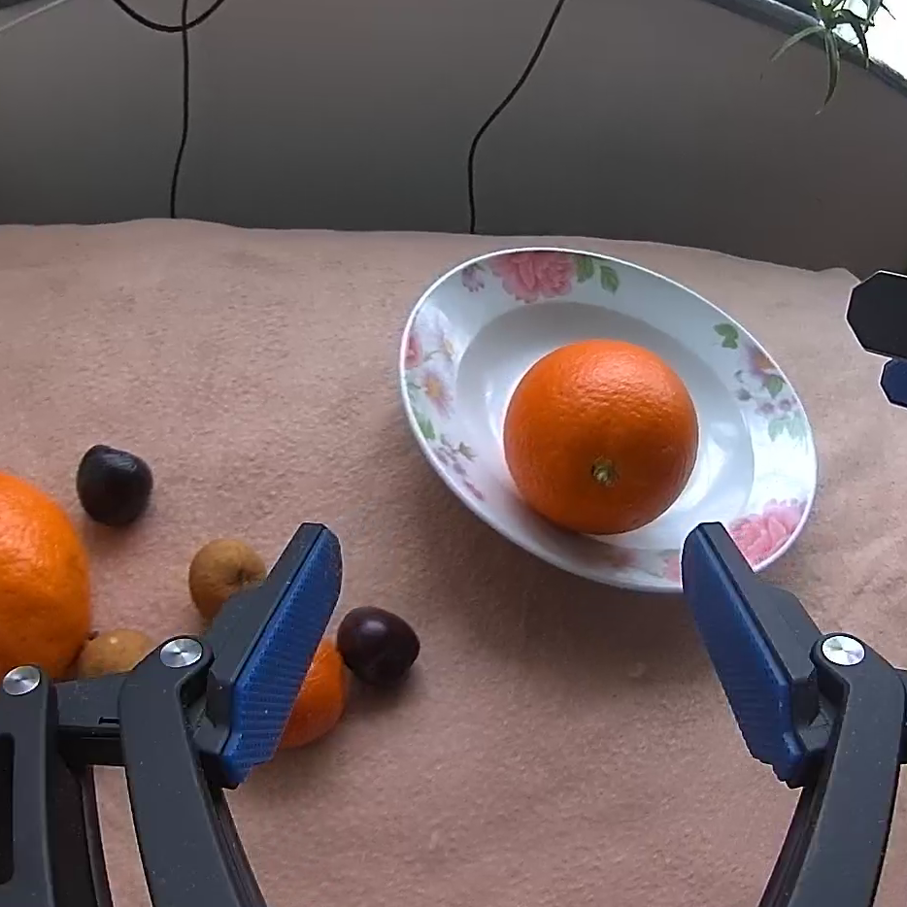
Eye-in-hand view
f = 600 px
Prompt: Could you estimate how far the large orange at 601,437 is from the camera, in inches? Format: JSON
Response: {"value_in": 6.6}

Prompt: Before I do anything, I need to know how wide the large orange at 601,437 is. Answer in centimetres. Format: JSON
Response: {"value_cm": 6.1}

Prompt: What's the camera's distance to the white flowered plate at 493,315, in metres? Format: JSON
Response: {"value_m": 0.264}

